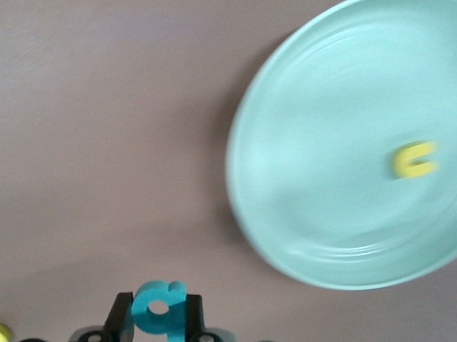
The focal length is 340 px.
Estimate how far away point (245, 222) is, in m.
0.229
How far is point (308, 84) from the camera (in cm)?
22.0
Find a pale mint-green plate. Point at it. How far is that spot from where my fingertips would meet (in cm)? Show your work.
Where the fingertips would meet: pixel (160, 314), depth ≈ 16.4 cm
Pale mint-green plate: pixel (344, 146), depth ≈ 23.6 cm
Forward = object depth − fingertip depth = 23.6 − 16.4 = 7.2 cm
Right of the fingertips ≈ 12.4 cm
Down from the fingertips ≈ -9.2 cm
Distance = √(forward² + right² + down²) = √(7.2² + 12.4² + (-9.2)²) = 17.0 cm
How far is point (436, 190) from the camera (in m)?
0.247
